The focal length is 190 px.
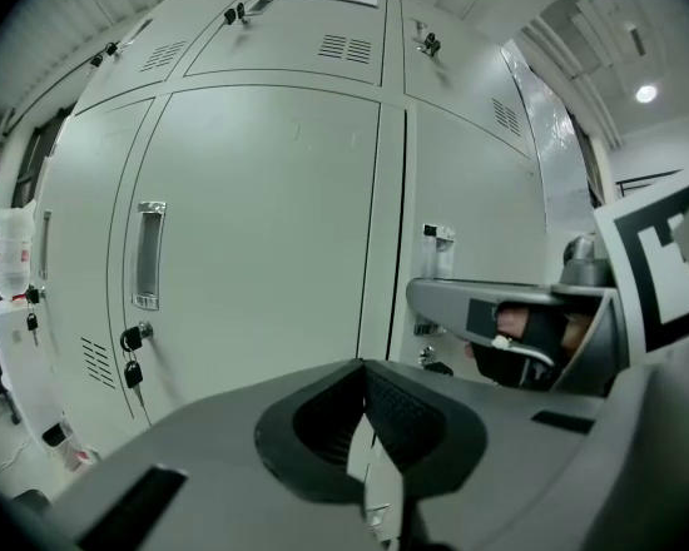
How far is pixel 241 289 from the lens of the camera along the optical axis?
164 millimetres

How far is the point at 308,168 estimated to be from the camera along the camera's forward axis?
0.165 meters

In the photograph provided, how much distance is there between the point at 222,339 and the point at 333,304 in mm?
114

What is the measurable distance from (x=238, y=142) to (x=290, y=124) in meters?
0.055

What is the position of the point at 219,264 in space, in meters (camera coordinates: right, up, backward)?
(-0.115, 0.009, -0.160)

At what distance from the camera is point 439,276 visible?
0.629ft

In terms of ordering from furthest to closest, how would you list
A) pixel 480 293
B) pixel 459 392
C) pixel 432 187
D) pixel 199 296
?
1. pixel 432 187
2. pixel 199 296
3. pixel 480 293
4. pixel 459 392

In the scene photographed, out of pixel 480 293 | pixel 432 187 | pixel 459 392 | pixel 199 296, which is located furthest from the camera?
pixel 432 187

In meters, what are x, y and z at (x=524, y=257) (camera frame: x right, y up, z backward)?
(0.272, 0.024, -0.215)

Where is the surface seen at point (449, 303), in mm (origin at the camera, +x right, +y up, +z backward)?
(67, -19, -111)

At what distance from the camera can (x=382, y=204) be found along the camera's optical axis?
0.178 m

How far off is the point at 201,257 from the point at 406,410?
19.6cm

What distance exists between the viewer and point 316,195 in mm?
168

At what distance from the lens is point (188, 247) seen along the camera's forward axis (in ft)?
0.504

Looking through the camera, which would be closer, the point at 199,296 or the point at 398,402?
the point at 398,402

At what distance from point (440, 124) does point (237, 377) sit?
14.75 inches

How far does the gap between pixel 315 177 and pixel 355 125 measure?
0.250 ft

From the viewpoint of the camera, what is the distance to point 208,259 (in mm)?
157

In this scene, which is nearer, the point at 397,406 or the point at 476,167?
the point at 397,406

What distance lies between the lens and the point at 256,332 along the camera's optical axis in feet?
0.552

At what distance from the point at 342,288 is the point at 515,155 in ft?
1.152

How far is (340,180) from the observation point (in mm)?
170

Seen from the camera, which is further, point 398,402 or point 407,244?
point 407,244
